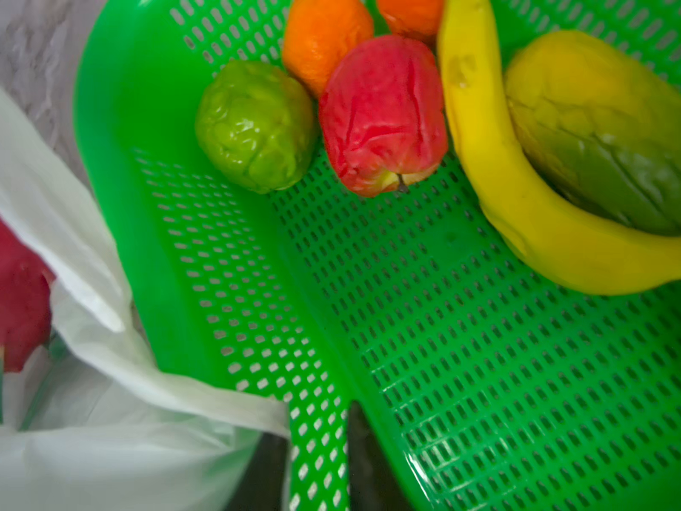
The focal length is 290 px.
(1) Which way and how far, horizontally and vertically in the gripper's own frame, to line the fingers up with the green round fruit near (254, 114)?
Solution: The sideways and vertical offset from the gripper's axis to the green round fruit near (254, 114) is 3.1 cm left and 8.1 cm up.
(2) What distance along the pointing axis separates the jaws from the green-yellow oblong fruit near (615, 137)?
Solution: Roughly 6.7 cm ahead of the tips.
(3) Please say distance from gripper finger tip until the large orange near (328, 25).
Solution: That's about 18.1 cm.
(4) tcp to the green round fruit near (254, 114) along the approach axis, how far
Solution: 10.2 cm ahead.
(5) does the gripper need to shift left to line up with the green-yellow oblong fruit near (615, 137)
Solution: Nope
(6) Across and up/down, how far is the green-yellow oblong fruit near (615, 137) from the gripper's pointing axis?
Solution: Move the gripper 12.9 cm right and 7.4 cm up.
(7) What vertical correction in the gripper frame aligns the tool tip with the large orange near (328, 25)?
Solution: The up/down offset of the large orange near (328, 25) from the tool axis, in the gripper's own frame, is 12.2 cm up.
